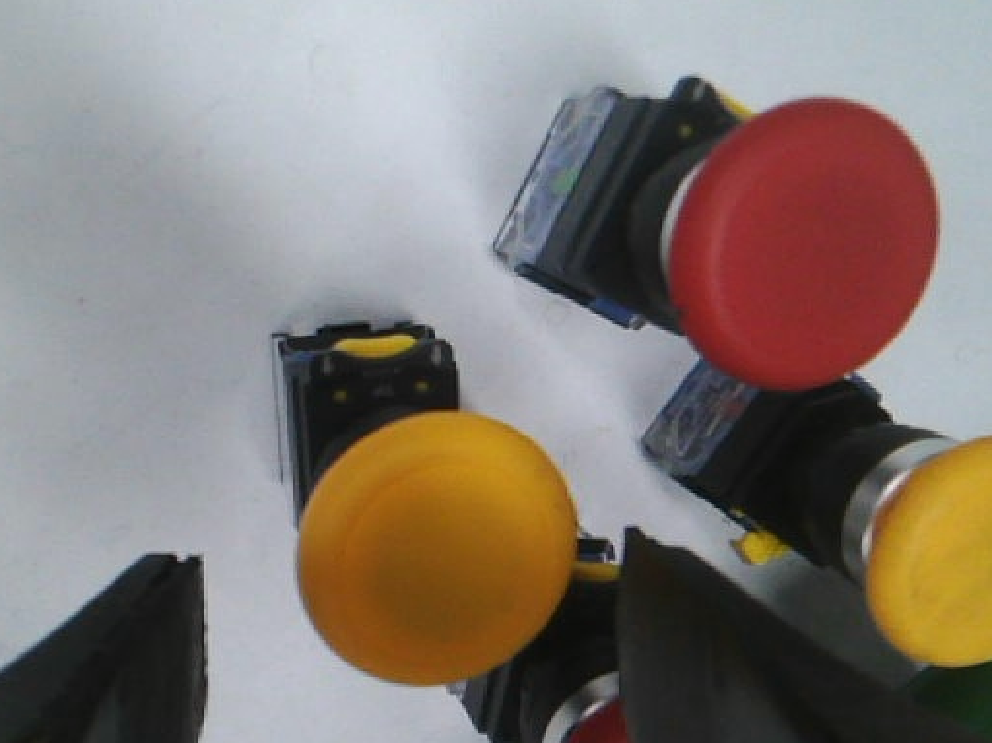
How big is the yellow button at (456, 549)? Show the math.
True span ≈ 3.8 cm
Endpoints: (299, 549), (575, 549)
Apparent span = 575 - 299 = 276 px
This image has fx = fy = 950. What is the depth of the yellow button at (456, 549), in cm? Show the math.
Distance = focal length · true span / apparent span = 950 · 3.8 / 276 = 13.1 cm
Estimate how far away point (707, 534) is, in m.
0.229
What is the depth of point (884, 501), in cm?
15.0
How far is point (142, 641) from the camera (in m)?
0.097
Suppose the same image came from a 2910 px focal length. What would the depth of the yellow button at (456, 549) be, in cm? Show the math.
Distance = focal length · true span / apparent span = 2910 · 3.8 / 276 = 40.1 cm
